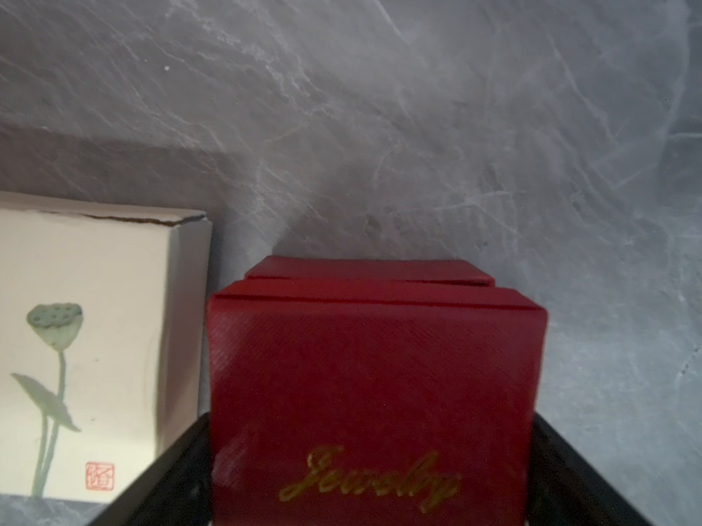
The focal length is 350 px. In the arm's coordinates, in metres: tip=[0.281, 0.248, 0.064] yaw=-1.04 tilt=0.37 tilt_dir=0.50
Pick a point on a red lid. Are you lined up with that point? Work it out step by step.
Red lid: at (375, 386)
Spot straight below the gripper: (371, 430)
Error right in the picture: about 0.001 m
Error up in the picture: about 0.017 m
Picture right, in the arm's axes = (cos(yaw), sin(yaw)) = (cos(-1.04), sin(-1.04)) = (0.506, -0.862)
Picture up, in the arm's axes = (-sin(yaw), cos(yaw)) = (0.862, 0.506)
Move = error right * picture right + error up * picture up = 0.001 * (0.506, -0.862) + 0.017 * (0.862, 0.506) = (0.015, 0.008) m
Goal = tip + move = (0.281, 0.248) + (0.015, 0.008) = (0.296, 0.256) m
Distance to move = sqrt(0.015^2 + 0.008^2) = 0.017 m
Lined up (within 0.02 m)? 0.017 < 0.02, so yes
